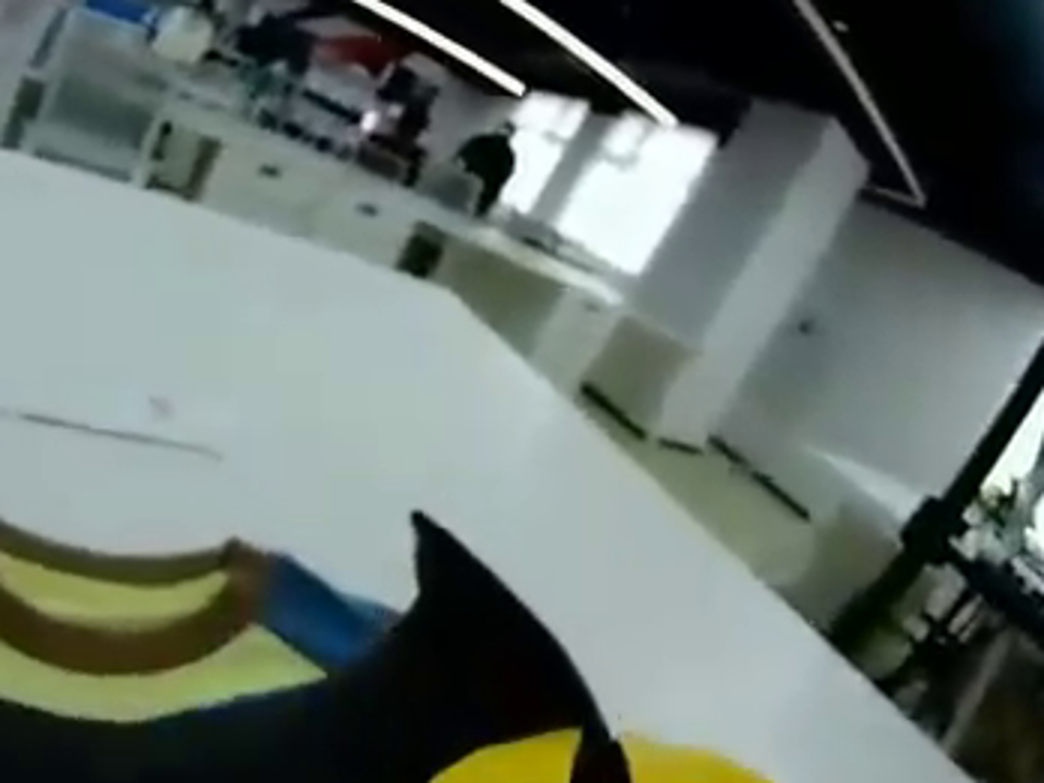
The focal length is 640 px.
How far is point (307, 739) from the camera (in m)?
0.180
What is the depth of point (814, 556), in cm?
212.4
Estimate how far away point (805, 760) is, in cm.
33.0
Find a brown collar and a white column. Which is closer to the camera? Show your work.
Brown collar: pixel (121, 646), depth ≈ 16.1 cm
White column: pixel (739, 256), depth ≈ 410.3 cm
Comparison: 16.1 < 410.3
Answer: brown collar
